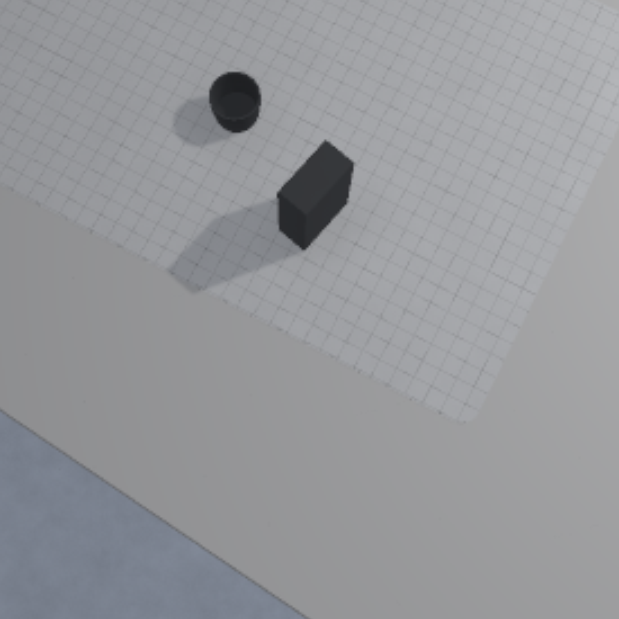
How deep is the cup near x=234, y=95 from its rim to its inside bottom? 3.4 centimetres
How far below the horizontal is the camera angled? 78 degrees
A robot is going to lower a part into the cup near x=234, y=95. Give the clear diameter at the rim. 4.4 centimetres
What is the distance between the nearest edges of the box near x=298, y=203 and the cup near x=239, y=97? 8.2 centimetres
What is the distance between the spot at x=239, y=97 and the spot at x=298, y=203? 18.1 centimetres
